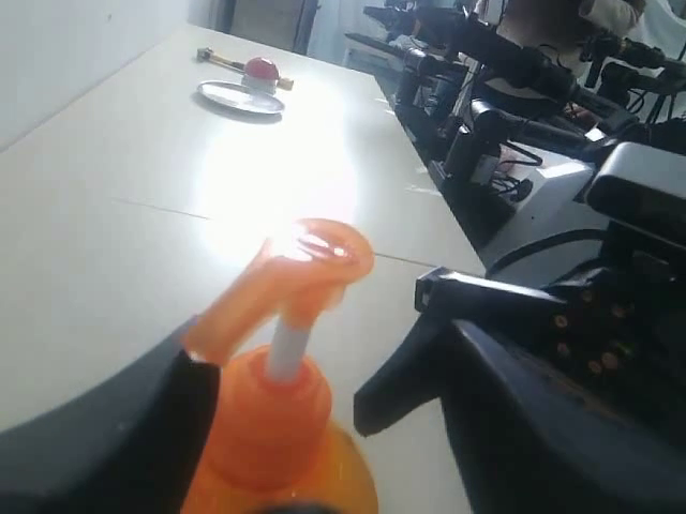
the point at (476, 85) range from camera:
1.177 m
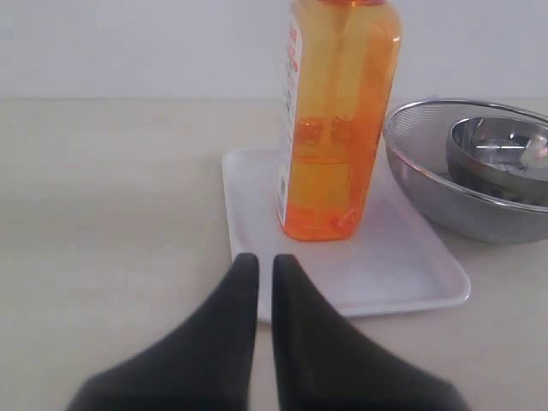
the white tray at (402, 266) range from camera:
0.377 m
